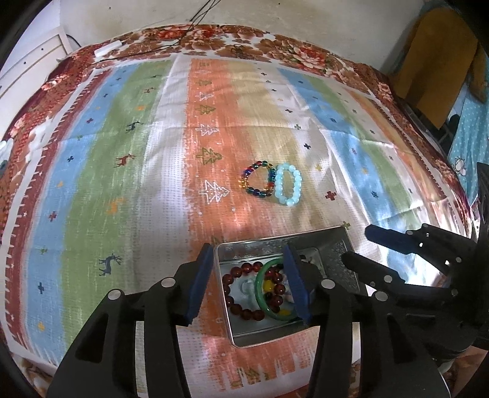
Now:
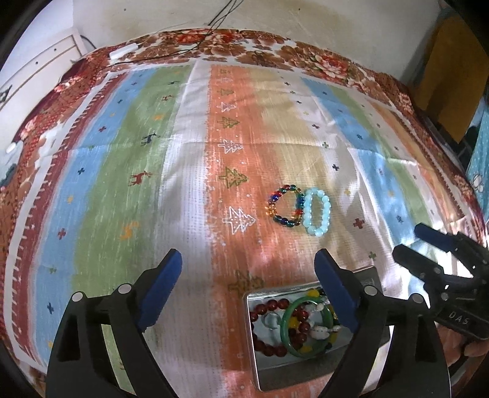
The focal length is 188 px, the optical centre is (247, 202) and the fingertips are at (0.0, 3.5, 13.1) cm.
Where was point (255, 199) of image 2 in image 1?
[229, 174]
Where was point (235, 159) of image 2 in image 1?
[211, 140]
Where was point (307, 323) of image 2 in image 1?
[282, 285]
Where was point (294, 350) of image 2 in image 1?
[272, 313]
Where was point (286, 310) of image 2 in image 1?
[259, 272]
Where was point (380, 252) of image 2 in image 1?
[354, 222]
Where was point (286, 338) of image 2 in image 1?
[262, 301]
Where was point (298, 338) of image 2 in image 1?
[274, 301]
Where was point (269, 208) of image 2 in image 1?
[242, 181]
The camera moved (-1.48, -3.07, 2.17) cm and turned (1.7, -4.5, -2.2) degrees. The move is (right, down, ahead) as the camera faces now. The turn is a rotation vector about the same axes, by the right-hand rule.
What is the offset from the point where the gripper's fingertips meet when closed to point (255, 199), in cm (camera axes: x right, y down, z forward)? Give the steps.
In image 1: (229, 174)
Lens distortion: small
Without the rotation = (229, 174) rotated by (-1.7, 4.5, 2.2) degrees = (245, 179)
Disparity in y = 179 − 199 = -20 px
Pixels from centre = 179 − 202 = -23 px
Depth = (focal length × move down − pixels from centre × move ahead) / disparity = (188 × (-3.07) − (-23) × 2.17) / (-20) = (-577.16 − (-49.91)) / (-20) = -527.25 / (-20) = 26.4 cm
Right of the camera = (x − centre x) × depth / focal length = (255 − 247) × 26.4 / 188 = 1.1 cm
Down from the camera = (y − centre y) × depth / focal length = (199 − 202) × 26.4 / 188 = -0.4 cm
Offset = (right, down, depth) − fingertips = (1.1, -0.4, 26.4) − (0.0, 3.5, 13.1) = (1.1, -3.9, 13.3) cm
If I closed now, would that point be between the fingertips? no
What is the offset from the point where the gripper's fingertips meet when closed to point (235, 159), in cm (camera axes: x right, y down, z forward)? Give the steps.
In image 1: (211, 140)
Lens distortion: too large to triangulate
Estimated depth ≈ 29.2 cm
Right of the camera = (x − centre x) × depth / focal length = (235 − 247) × 29.2 / 188 = -1.9 cm
Down from the camera = (y − centre y) × depth / focal length = (159 − 202) × 29.2 / 188 = -6.7 cm
Offset = (right, down, depth) − fingertips = (-1.9, -6.7, 29.2) − (0.0, 3.5, 13.1) = (-1.9, -10.2, 16.1) cm
If I closed now, would that point be between the fingertips? no
